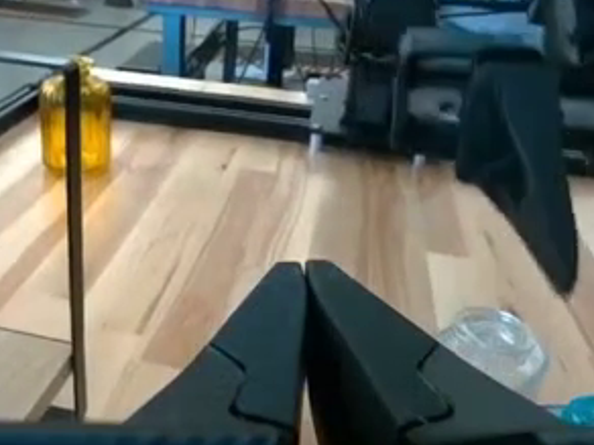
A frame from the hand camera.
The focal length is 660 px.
From where the picture was taken, the point at <243, 51> is about 269.6 centimetres away.
The point at <249, 255> is at a depth of 48.6 centimetres.
distance from the point at <558, 114> to the point at <249, 255> is roughly 29.2 centimetres
